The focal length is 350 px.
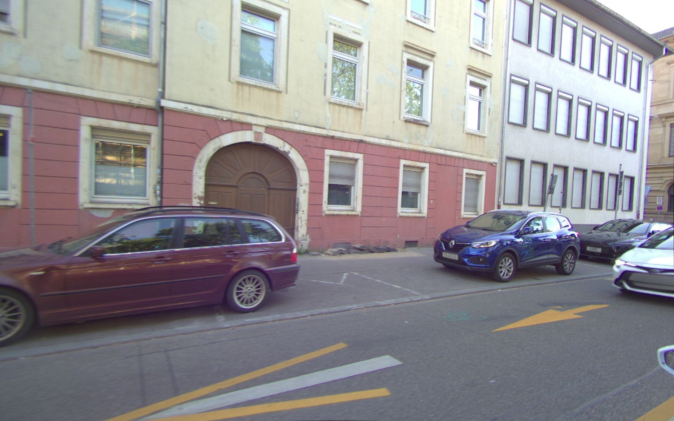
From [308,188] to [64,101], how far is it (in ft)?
19.2

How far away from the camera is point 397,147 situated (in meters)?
11.9

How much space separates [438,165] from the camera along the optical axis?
13166 millimetres

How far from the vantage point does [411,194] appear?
13.2m

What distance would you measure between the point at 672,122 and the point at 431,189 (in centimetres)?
3095

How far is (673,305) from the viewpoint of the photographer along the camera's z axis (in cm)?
600

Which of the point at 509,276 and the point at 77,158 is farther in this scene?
the point at 509,276

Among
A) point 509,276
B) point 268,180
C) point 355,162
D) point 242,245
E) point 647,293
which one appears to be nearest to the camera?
point 242,245

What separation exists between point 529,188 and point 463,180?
15.0 ft

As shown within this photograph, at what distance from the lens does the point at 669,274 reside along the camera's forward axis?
6.42 m

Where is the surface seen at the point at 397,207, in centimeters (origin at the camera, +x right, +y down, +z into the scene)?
(205, -20, 1213)

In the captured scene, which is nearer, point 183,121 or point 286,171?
point 183,121

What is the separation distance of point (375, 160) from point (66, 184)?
26.8 feet

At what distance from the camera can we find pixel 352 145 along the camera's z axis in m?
10.9

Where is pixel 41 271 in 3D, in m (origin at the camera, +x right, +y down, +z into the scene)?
(-3.25, 0.61, 3.77)

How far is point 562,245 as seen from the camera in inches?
366

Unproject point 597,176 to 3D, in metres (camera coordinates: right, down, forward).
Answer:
(14.47, -1.95, 19.38)

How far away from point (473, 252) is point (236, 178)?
624 cm

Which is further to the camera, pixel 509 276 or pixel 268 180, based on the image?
pixel 268 180

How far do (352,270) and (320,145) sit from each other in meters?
3.98

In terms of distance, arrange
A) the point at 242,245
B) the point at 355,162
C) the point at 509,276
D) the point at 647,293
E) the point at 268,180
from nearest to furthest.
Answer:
1. the point at 242,245
2. the point at 647,293
3. the point at 509,276
4. the point at 268,180
5. the point at 355,162

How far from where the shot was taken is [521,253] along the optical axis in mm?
8241

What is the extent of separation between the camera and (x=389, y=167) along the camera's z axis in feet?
38.7
